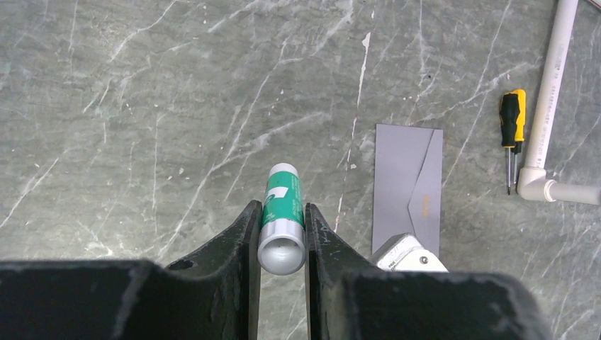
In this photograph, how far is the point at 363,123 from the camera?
0.40 m

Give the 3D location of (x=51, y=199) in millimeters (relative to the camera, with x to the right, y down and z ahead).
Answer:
(-235, 26, 286)

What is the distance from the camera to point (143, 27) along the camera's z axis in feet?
1.01

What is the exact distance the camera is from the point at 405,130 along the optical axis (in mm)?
414

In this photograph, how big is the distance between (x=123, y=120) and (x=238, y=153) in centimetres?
11.9

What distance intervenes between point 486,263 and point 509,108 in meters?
0.24

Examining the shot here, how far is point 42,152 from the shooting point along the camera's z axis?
28.3cm

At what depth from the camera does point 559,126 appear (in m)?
0.53

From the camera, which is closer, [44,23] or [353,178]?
[44,23]

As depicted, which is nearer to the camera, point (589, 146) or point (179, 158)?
point (179, 158)

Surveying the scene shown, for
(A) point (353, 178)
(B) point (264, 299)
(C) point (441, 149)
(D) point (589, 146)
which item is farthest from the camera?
(D) point (589, 146)

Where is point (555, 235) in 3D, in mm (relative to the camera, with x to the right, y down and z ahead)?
(450, 112, 531)

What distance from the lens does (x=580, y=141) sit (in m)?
0.55

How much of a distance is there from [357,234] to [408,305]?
0.38 meters

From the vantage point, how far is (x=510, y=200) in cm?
49.1

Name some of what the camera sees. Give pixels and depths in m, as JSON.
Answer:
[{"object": "counter", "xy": [142, 106], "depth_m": 0.311}, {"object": "glue stick", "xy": [282, 212], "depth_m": 0.128}, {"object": "envelope", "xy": [407, 188], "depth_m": 0.417}]

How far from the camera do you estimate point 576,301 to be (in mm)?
554

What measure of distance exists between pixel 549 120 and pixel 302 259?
0.57 meters
